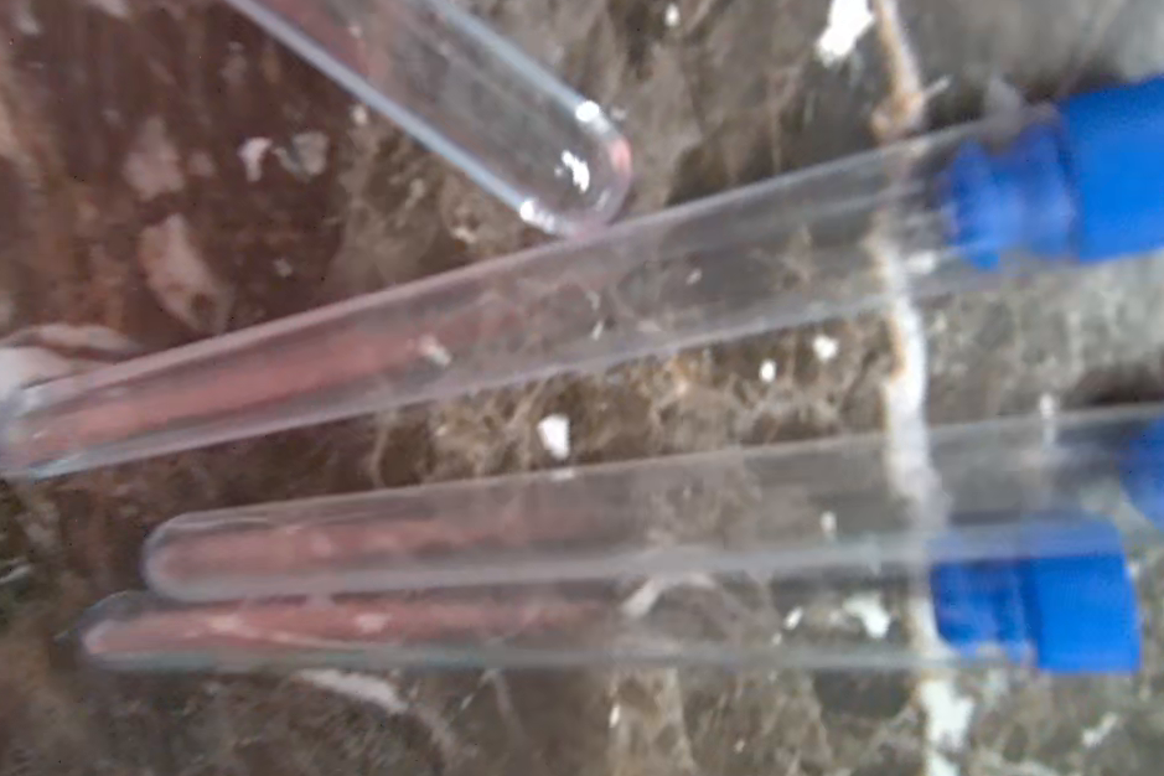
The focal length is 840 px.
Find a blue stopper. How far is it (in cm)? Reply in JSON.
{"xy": [1048, 612], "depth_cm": 9.9}
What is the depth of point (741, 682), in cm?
13.0
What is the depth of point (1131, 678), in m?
0.113
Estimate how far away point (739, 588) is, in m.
0.122
